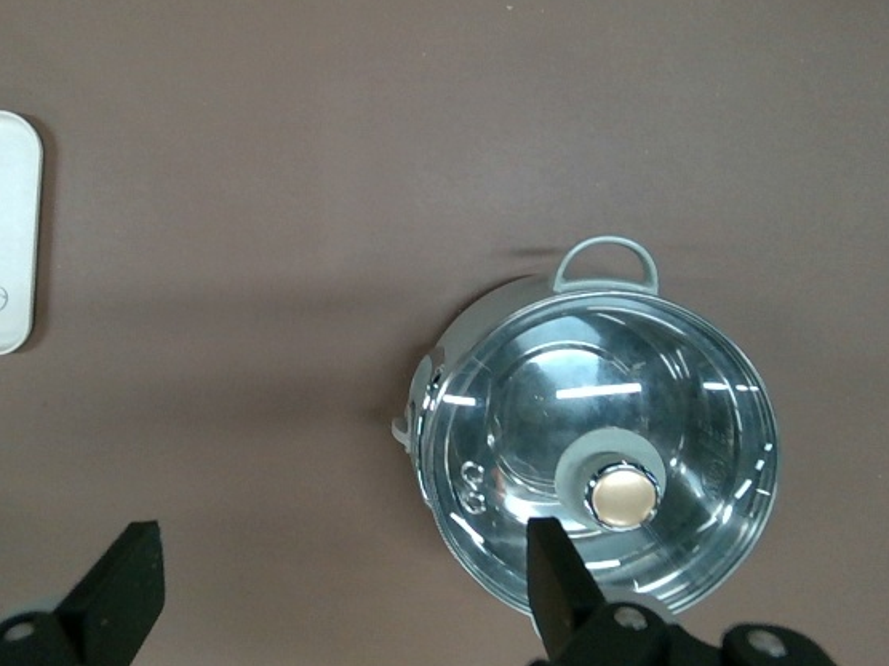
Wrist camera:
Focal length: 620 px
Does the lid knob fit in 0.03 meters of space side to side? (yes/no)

No.

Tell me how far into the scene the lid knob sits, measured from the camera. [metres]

0.368 meters, roughly.

